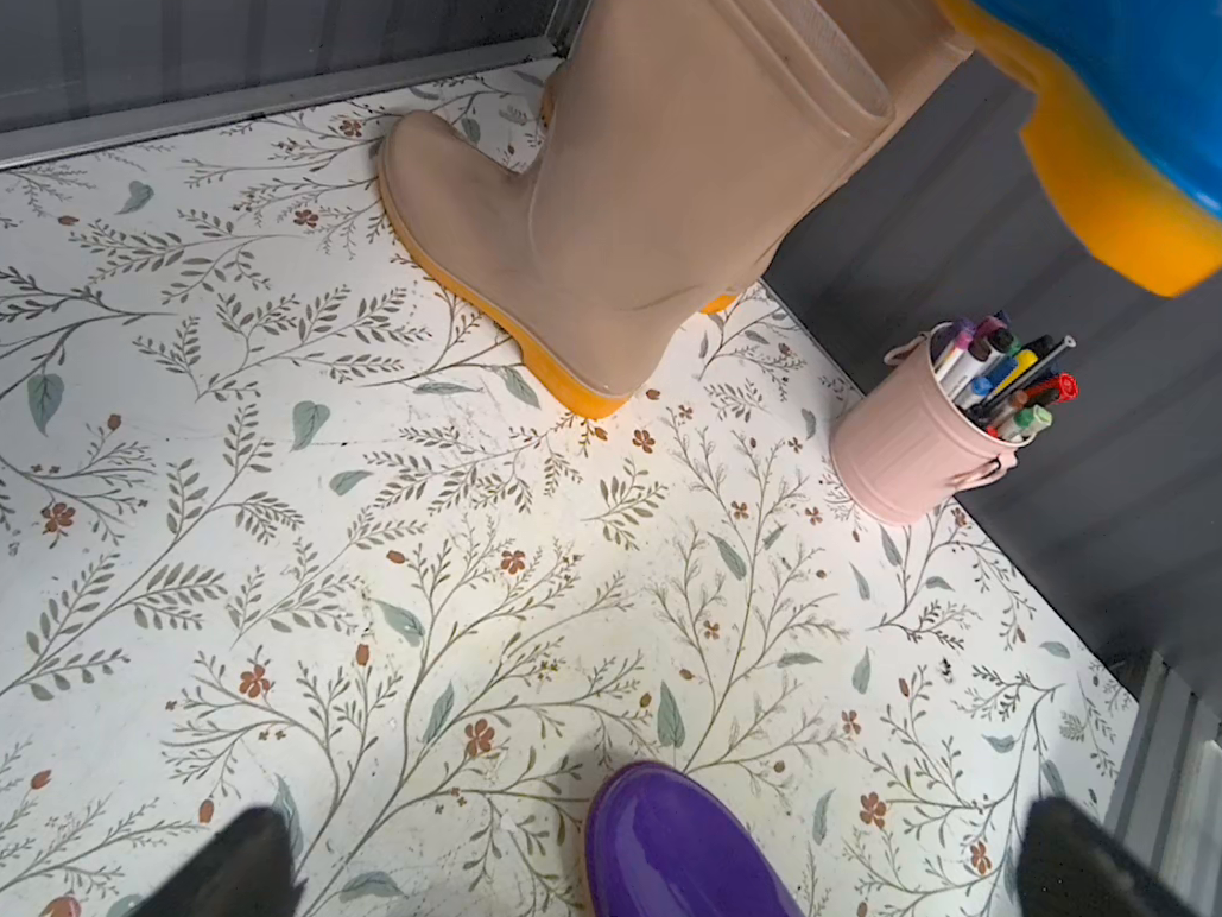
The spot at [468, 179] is 0.055 m above the table.
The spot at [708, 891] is 0.045 m above the table.
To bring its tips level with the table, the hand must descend 0.307 m.
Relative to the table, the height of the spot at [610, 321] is 0.072 m.
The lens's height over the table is 0.403 m.
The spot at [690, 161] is 0.186 m above the table.
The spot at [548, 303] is 0.050 m above the table.
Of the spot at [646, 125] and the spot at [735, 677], the spot at [735, 677] is lower.
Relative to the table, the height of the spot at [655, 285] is 0.112 m.
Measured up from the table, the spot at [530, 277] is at 0.051 m.
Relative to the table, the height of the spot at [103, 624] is 0.000 m.
